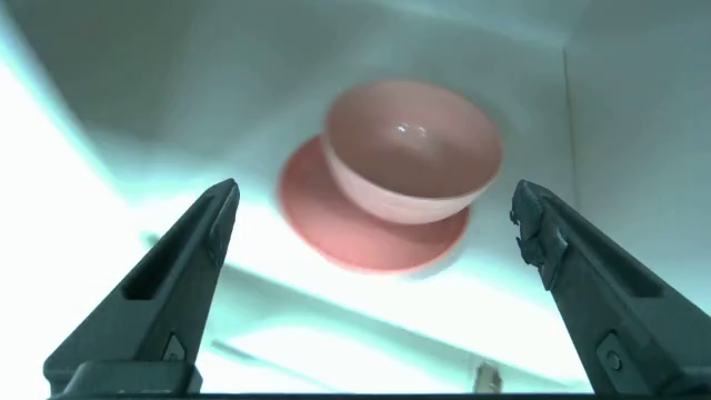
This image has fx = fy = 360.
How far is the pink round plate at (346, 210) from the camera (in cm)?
29.8
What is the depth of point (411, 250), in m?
0.28
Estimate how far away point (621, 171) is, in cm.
27.5
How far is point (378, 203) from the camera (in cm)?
26.3
